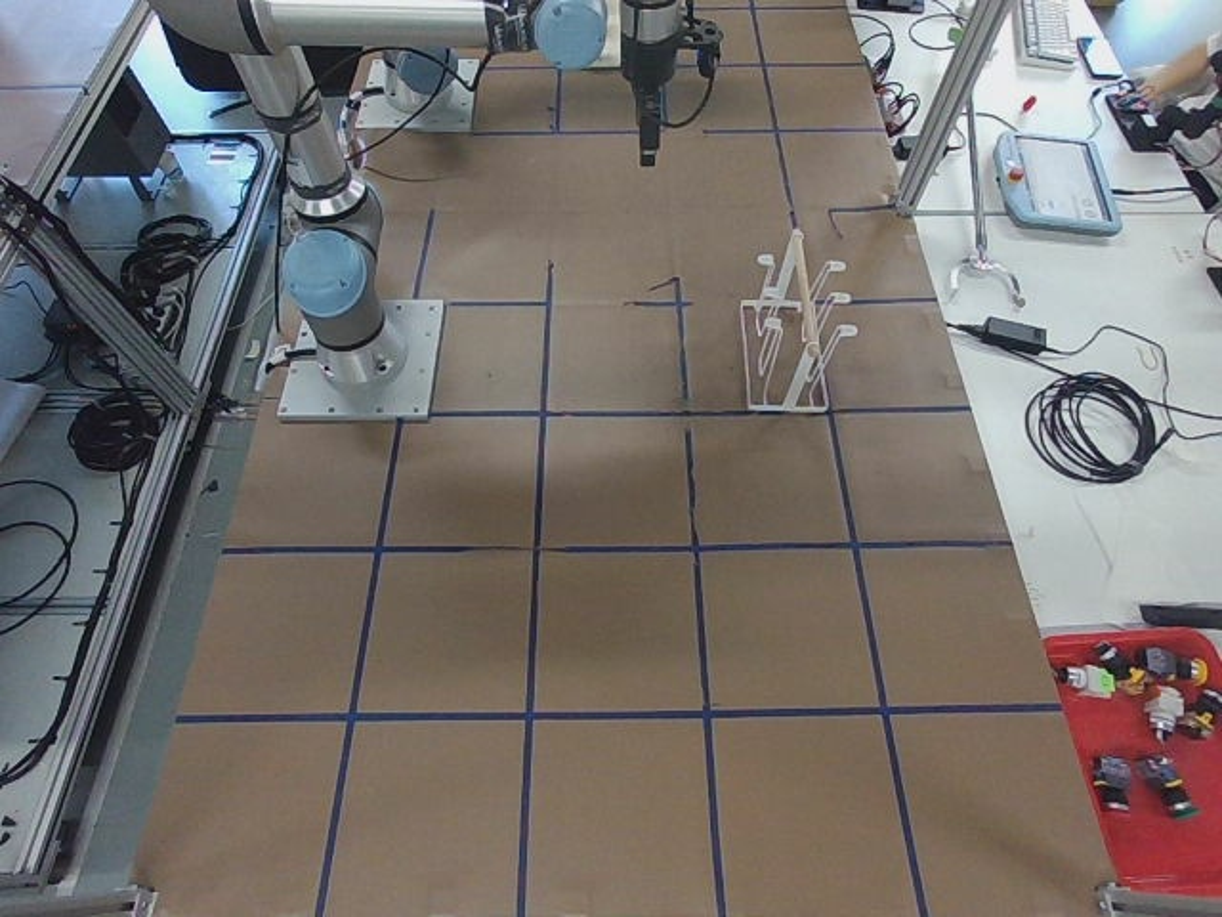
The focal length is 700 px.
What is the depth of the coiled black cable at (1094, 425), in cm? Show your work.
Endpoints: (1051, 382), (1137, 468)
Actual size ≈ 20.2 cm
Size in the image = √((1137 − 1051)² + (468 − 382)²) = 122 px
Depth = focal length × actual size ÷ size in the image = 700 × 20.2 ÷ 122 = 115.9 cm
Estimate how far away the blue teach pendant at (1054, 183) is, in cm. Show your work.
Endpoints: (1001, 183), (1108, 183)
Actual size ≈ 22.6 cm
Size in the image = 1108 − 1001 = 107 px
Depth = focal length × actual size ÷ size in the image = 700 × 22.6 ÷ 107 = 147.9 cm
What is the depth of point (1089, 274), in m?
1.419
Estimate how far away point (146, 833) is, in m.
0.878
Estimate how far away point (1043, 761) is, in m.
0.910
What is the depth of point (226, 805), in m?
0.891
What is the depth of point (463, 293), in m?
1.311
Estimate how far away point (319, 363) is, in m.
1.196
